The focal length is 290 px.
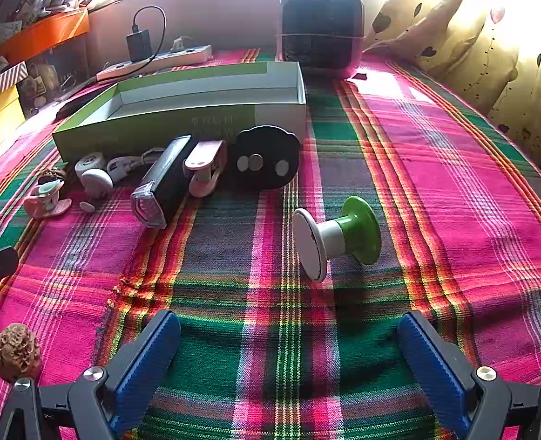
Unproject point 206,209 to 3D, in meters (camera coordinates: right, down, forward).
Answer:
(-0.039, -0.006, 0.172)

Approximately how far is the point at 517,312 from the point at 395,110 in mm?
251

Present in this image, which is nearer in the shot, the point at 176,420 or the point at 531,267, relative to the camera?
the point at 176,420

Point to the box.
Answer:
(205, 103)

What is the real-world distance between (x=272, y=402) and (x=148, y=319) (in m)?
0.07

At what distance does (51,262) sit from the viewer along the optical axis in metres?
0.15

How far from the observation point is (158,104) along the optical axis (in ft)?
1.03

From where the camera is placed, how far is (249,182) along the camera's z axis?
18.5 centimetres

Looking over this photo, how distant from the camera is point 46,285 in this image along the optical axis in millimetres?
132

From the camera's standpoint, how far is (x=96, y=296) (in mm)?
128

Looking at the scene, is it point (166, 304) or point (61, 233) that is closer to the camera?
point (166, 304)

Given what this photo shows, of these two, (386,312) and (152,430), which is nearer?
(152,430)

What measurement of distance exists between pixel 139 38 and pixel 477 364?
2.258 ft

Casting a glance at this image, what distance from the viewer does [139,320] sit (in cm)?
11.7

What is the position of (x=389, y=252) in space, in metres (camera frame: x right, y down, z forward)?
(0.063, 0.017, 0.142)

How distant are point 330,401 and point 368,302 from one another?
49 mm

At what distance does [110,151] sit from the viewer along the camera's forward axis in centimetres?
22.7

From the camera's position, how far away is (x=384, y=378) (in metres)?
0.09
